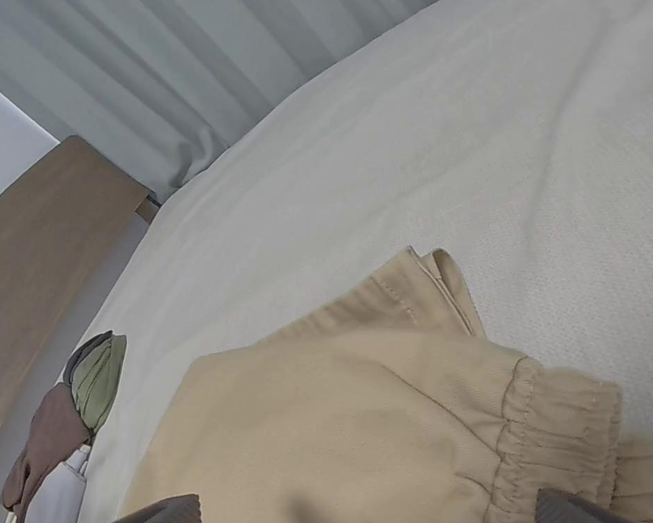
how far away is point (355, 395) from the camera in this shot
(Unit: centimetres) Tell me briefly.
13 cm, roughly.

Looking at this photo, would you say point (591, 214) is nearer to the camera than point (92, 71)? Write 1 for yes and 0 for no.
1

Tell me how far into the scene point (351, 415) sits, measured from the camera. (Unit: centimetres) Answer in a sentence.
I'd estimate 12 cm.

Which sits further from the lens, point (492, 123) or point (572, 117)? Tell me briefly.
point (492, 123)

